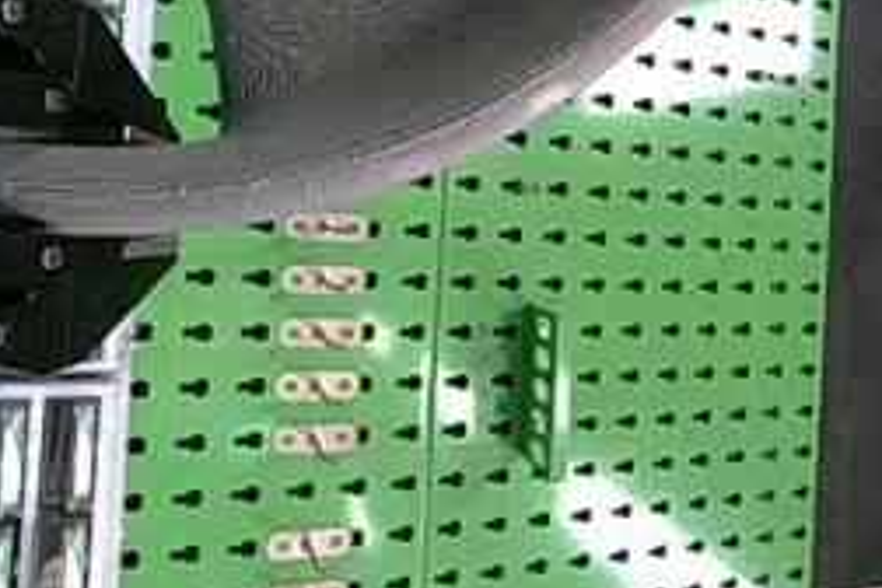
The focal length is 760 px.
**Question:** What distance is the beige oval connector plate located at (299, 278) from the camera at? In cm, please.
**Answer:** 69.7 cm

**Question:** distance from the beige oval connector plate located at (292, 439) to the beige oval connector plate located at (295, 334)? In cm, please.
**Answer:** 9.7 cm

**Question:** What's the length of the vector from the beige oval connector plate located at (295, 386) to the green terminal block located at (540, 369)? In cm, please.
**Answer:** 23.2 cm

